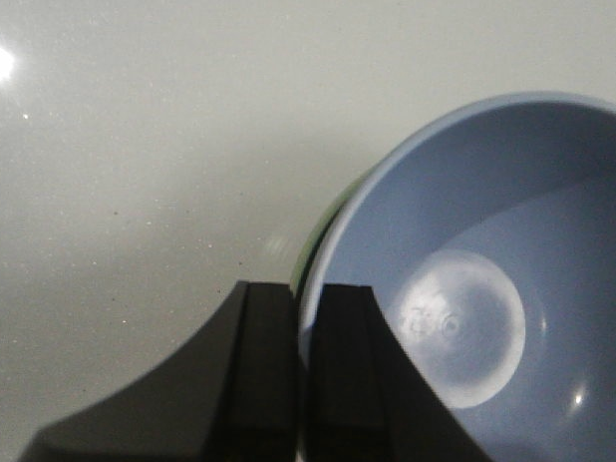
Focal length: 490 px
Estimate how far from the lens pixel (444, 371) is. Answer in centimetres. It's about 17.2 cm away.
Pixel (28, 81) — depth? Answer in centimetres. I'd say 19.5 cm.
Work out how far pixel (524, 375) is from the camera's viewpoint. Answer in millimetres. Approximately 175 mm.
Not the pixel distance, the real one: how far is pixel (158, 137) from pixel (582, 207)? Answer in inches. approx 6.3 in
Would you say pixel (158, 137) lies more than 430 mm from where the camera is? no
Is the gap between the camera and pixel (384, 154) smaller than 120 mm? no
